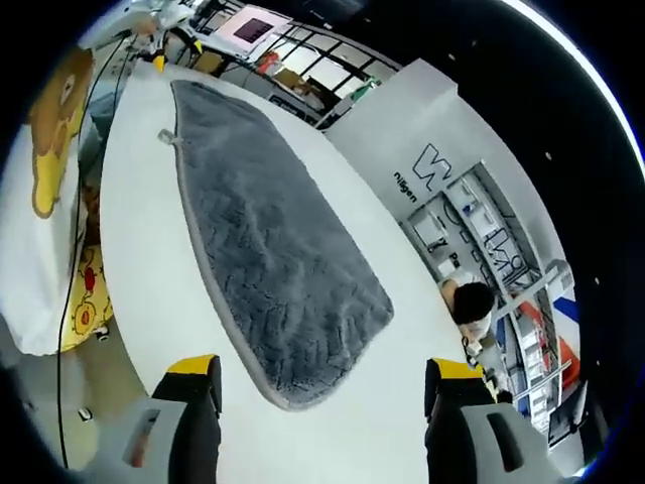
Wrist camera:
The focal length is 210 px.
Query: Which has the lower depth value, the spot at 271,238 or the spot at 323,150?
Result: the spot at 271,238
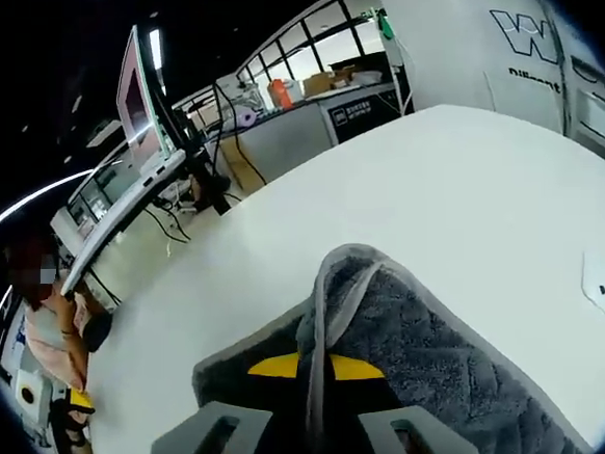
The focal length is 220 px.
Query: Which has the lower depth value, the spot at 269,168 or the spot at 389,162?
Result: the spot at 389,162
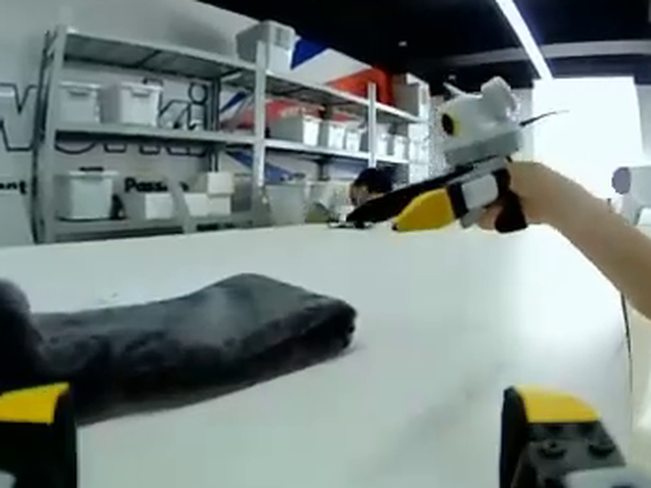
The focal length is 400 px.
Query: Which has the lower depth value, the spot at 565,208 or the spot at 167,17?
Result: the spot at 565,208
